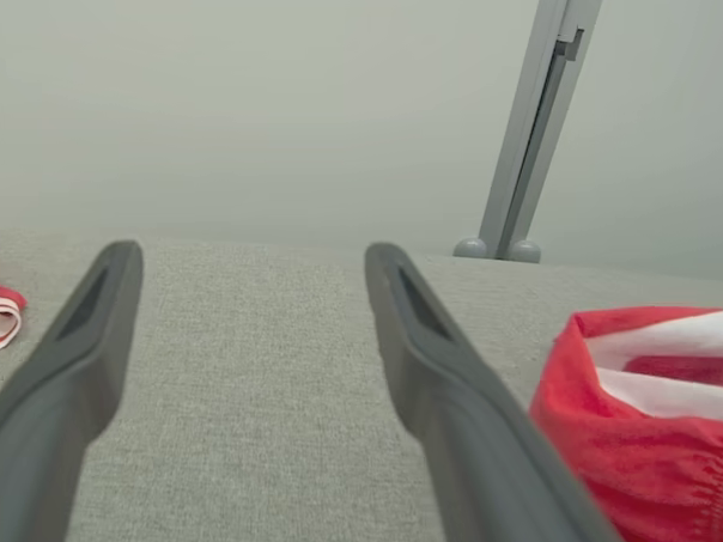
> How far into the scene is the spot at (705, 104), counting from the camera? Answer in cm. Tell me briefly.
The scene depth at the spot at (705, 104) is 69.8cm.
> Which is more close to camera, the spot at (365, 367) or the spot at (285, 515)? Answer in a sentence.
Between the spot at (365, 367) and the spot at (285, 515), the one closer to the camera is the spot at (285, 515).
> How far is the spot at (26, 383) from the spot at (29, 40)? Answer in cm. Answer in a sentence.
In the real scene, the spot at (26, 383) and the spot at (29, 40) are separated by 66.4cm, point to point.
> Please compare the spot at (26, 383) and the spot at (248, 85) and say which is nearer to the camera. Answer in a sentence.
Of the spot at (26, 383) and the spot at (248, 85), the camera is closer to the spot at (26, 383).
